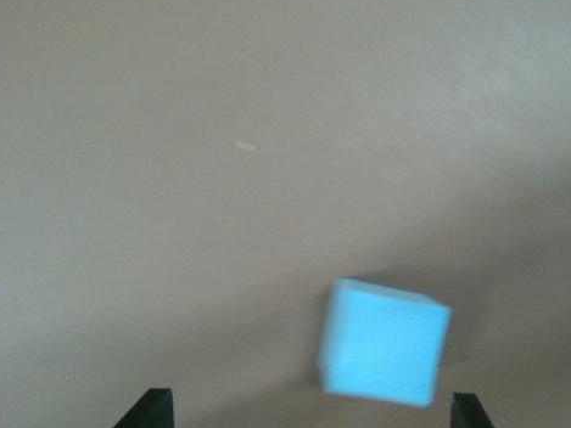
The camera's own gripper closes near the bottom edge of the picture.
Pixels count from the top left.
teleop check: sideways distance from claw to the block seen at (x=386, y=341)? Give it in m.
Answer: Just about 0.036m to the right.
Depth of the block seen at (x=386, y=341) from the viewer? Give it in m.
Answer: 0.271m from the camera.
